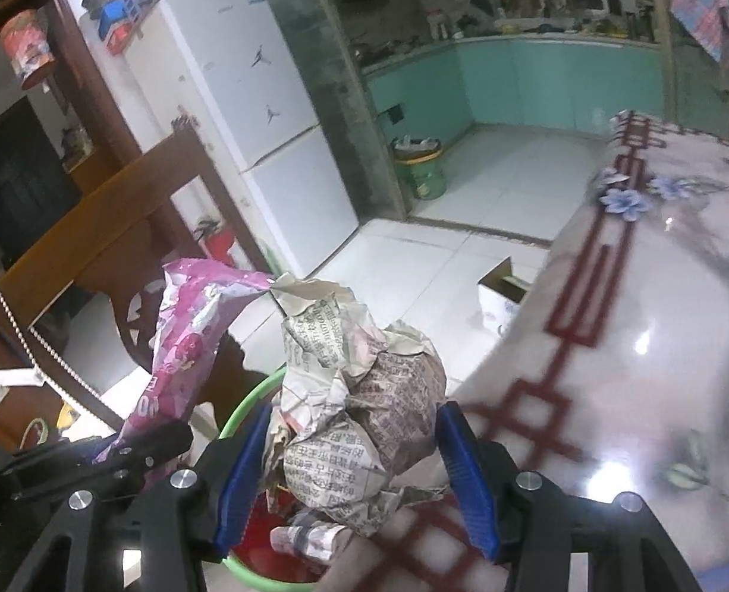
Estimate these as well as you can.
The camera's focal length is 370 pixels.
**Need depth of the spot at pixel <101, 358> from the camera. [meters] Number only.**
1.972

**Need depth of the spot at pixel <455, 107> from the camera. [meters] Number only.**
2.361

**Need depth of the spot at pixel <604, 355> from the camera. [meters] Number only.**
0.206

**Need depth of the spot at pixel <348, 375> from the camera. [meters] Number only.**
0.104

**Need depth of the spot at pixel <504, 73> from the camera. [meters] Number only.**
2.129

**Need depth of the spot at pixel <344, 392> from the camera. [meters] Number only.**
0.099

